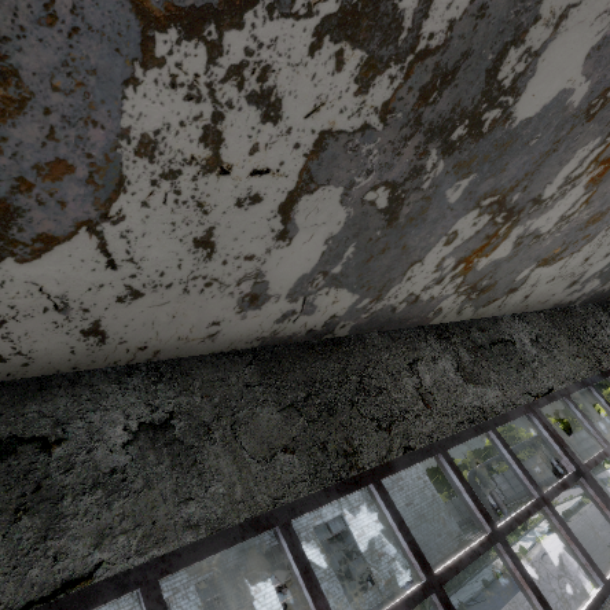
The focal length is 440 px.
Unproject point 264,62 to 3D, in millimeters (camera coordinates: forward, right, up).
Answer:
(2664, -240, 1367)

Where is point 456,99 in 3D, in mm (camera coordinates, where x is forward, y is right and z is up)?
(3676, 1179, 1584)

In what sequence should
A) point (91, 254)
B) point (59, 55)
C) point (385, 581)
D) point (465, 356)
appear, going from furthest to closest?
point (385, 581)
point (465, 356)
point (91, 254)
point (59, 55)

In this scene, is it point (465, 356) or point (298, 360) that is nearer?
point (298, 360)

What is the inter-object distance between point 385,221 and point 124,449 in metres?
3.25

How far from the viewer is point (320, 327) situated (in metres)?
5.65

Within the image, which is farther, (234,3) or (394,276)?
(394,276)

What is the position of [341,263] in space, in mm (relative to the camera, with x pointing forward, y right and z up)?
(4701, 370, 415)

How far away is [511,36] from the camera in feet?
11.3

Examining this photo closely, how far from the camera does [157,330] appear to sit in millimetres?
4061

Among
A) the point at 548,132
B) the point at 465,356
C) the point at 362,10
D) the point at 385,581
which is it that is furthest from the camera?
the point at 385,581

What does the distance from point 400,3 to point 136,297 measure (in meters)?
2.71

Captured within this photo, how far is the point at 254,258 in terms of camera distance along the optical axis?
396cm

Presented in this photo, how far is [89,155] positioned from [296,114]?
132 centimetres

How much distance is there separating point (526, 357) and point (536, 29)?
248 inches

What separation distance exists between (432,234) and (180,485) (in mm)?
3763

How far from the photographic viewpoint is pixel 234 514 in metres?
3.70

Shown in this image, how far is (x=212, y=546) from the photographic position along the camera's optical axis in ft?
11.4

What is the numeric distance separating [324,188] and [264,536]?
28658 mm

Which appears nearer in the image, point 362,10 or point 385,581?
point 362,10

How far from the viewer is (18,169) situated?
241 cm

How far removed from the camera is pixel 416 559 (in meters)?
4.30

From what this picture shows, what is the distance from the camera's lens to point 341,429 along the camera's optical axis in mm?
4985
